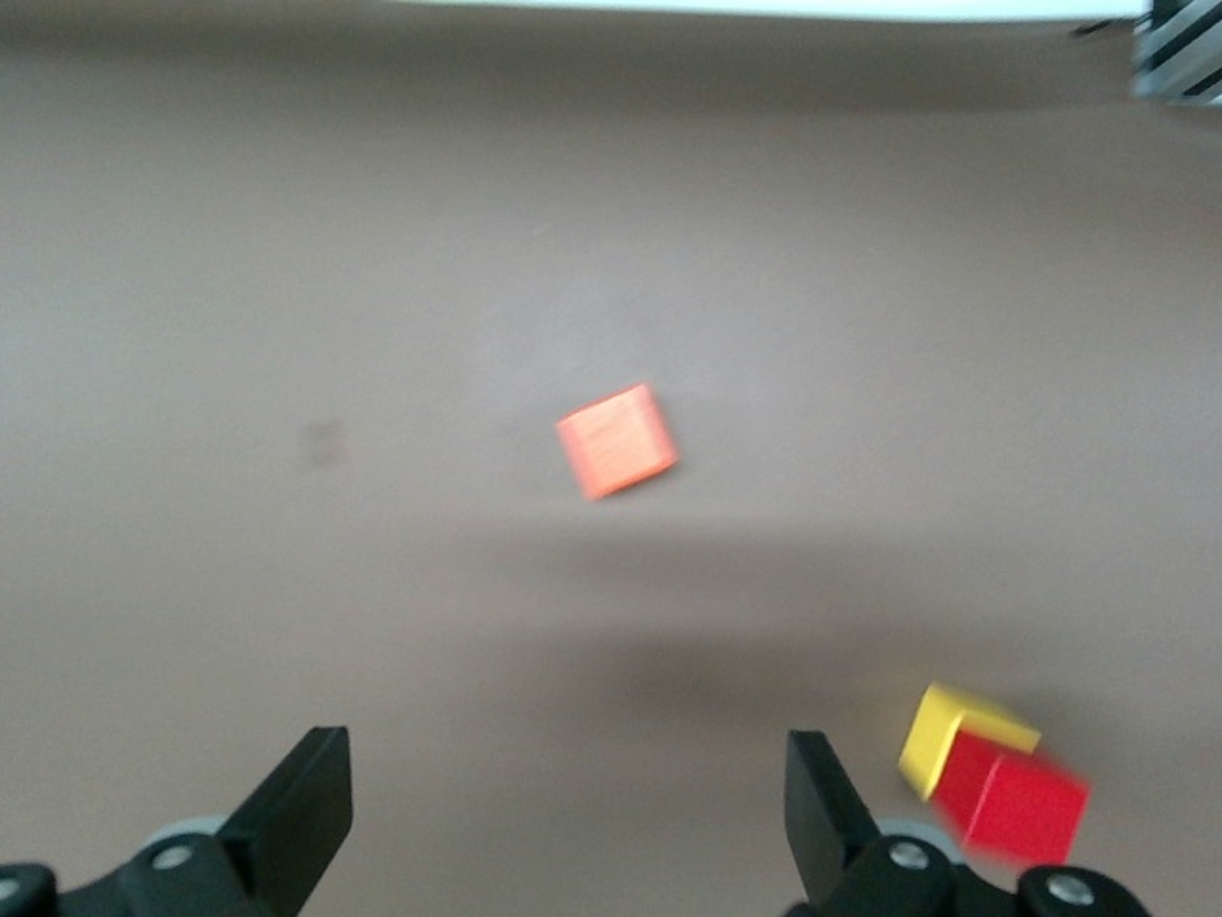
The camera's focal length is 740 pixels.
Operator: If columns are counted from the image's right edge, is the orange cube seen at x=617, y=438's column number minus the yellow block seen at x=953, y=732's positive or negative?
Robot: Positive.
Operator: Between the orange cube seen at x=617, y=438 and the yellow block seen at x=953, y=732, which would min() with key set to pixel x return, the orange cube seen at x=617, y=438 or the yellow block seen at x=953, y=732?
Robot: The orange cube.
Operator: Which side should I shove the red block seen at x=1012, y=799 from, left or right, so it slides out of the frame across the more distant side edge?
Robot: Right.
